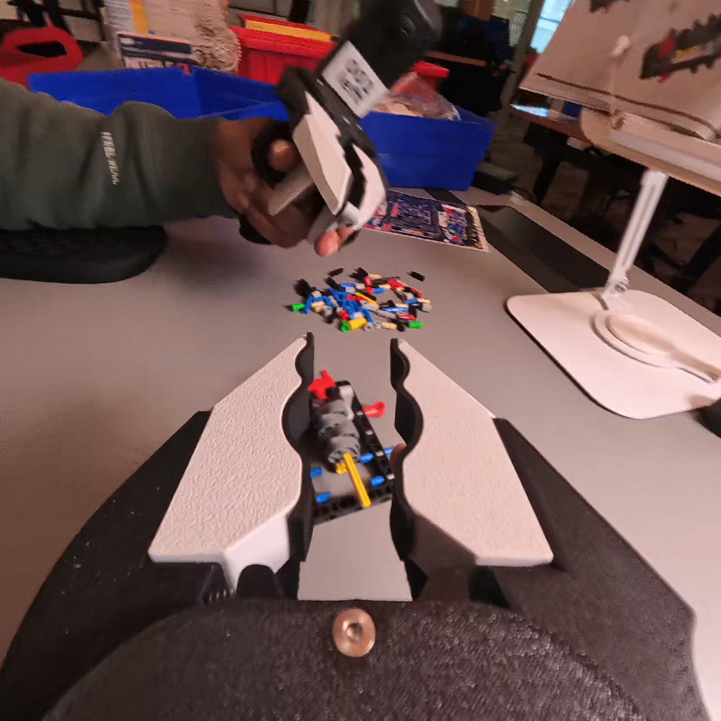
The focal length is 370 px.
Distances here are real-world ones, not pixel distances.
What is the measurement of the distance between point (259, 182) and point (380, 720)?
0.301 meters

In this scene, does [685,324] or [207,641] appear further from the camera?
[685,324]

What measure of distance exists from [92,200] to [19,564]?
0.295m

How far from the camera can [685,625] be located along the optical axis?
0.181 m

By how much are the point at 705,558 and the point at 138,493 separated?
11.55 inches

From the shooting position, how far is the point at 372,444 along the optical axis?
0.227 m

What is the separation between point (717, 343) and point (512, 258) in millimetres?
230

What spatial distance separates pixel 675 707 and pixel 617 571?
0.017 metres

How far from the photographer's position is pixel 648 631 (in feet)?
0.172

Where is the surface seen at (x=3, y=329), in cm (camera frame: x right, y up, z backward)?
(-25.7, 2.2, -26.1)

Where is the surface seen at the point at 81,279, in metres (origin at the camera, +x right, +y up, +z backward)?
(-0.238, 0.068, -0.311)

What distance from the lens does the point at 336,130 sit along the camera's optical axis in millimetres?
231

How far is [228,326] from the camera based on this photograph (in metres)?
0.301

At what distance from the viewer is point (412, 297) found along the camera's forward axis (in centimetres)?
36.6

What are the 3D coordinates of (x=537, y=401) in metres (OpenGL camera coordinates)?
(0.138, -0.033, -0.289)

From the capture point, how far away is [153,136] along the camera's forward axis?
313 mm

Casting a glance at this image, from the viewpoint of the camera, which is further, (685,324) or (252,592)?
(685,324)

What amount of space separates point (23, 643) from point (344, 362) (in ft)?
0.806

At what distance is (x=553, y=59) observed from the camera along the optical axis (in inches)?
16.17

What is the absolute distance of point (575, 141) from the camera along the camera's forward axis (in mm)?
2035
